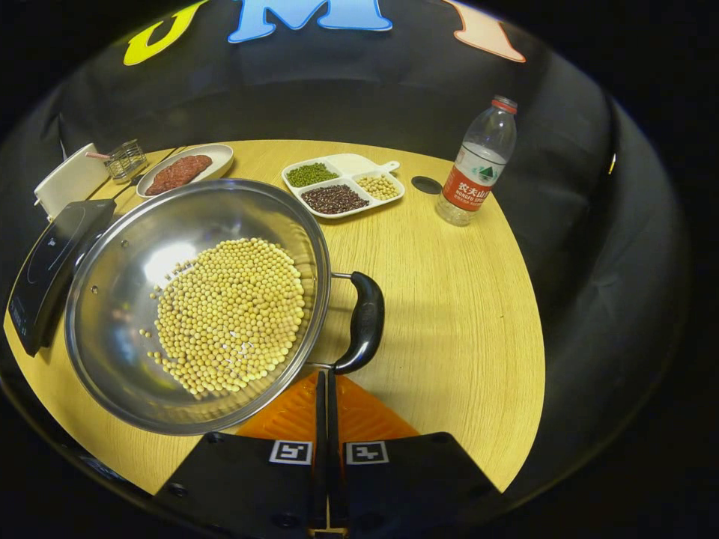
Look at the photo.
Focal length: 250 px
(1) Where in the image can you see a desk? Not visible? Then just say 'n/a'.
Solution: x=446, y=314
(2) Camera distance of pixel x=152, y=311? [inches]
Solution: 7.2
(3) Give the pixel coordinates of a divided dish. Not visible? Then just say 'n/a'.
Solution: x=341, y=187
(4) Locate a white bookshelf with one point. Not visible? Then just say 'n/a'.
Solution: n/a
(5) Distance of pixel x=352, y=239 from camera < 6 inches? Reply YES or NO.
Solution: NO.
